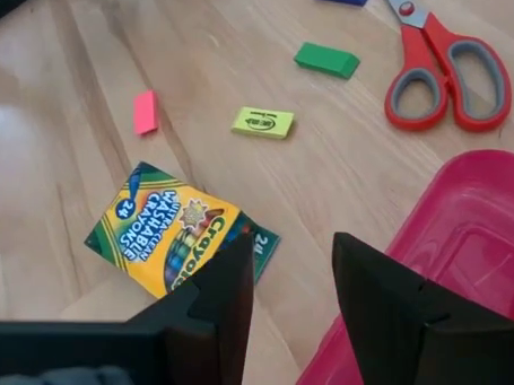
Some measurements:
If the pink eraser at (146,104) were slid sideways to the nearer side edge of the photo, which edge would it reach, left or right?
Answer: Left.
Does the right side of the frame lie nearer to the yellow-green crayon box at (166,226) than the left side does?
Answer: No.
